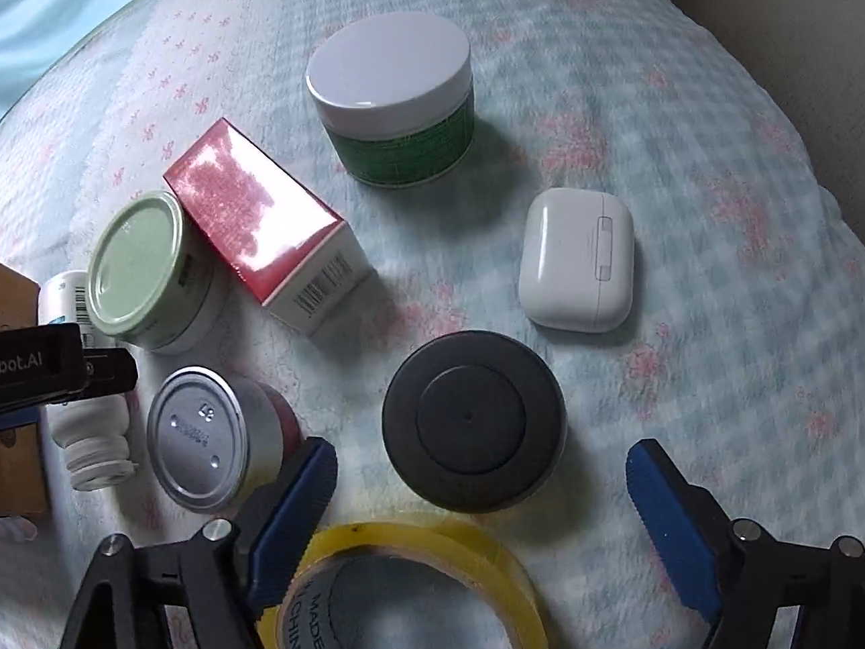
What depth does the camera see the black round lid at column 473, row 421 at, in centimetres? 11 cm
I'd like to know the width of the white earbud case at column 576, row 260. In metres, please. 0.04 m
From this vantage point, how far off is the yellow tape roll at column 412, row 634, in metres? 0.13 m
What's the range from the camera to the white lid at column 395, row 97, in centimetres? 13 cm
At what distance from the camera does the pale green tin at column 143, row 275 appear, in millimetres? 128 mm
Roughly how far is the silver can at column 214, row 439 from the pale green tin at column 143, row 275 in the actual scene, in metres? 0.08 m
